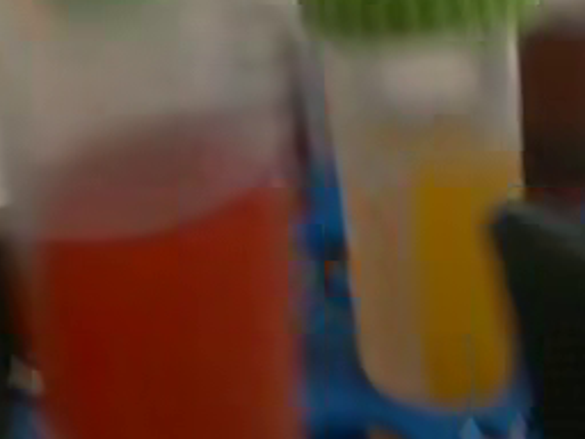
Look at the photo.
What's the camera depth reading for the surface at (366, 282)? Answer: 14.9 cm
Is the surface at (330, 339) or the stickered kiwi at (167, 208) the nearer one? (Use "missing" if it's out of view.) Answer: missing
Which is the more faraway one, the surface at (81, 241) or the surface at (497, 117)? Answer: the surface at (497, 117)
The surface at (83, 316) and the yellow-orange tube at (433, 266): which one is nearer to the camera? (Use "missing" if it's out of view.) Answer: the surface at (83, 316)
